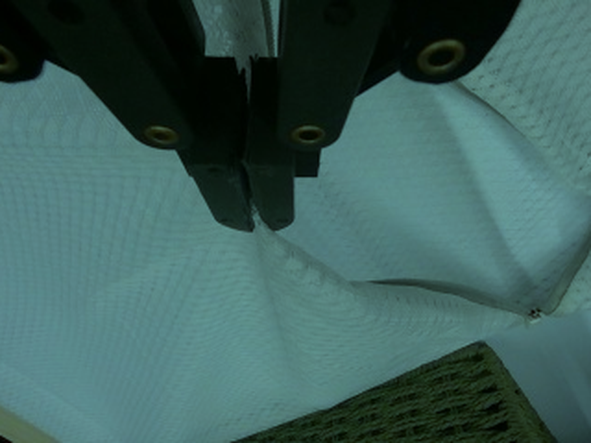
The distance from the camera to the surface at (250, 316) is 26 centimeters.
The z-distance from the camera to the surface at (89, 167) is 21 centimeters.
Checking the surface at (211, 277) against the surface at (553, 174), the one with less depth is the surface at (553, 174).
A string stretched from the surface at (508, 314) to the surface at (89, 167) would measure 26 centimeters.
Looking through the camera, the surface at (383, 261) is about 24 centimeters away.
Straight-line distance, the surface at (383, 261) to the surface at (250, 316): 9 centimeters.
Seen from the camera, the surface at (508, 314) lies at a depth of 24 centimeters.
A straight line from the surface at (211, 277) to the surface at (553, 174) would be 20 centimeters long.
